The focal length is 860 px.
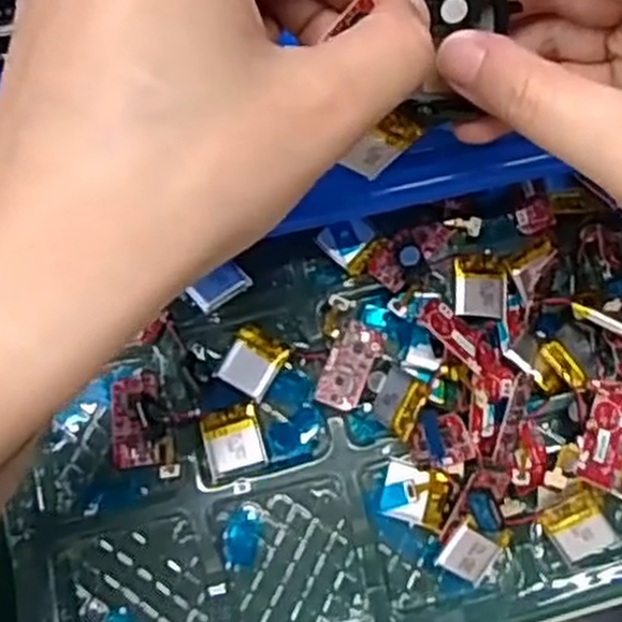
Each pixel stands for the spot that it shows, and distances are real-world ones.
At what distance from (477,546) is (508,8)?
0.539 feet

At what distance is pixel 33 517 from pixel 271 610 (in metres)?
0.080

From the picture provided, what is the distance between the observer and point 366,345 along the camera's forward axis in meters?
0.287

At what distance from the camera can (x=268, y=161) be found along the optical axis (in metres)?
0.164

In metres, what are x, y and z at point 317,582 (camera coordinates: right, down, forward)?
(0.003, 0.087, 0.286)

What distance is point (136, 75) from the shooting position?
0.154m

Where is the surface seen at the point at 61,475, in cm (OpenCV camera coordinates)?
(-8.0, 5.2, 29.4)

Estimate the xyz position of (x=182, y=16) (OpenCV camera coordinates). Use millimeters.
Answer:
(-23, -53, 154)

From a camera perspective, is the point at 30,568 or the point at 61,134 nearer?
the point at 61,134

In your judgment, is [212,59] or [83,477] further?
[83,477]

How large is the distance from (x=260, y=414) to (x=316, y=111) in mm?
146

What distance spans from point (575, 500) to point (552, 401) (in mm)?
31

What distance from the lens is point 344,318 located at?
0.289m

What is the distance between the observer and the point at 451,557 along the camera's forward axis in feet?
0.892

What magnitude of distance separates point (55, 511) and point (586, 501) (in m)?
0.169

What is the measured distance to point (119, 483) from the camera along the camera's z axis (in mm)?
296

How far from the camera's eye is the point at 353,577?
286mm

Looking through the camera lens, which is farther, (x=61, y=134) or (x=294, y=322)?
(x=294, y=322)

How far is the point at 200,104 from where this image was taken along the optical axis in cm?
15.7

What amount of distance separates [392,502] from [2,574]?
0.121 m

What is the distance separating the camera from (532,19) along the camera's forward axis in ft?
0.736
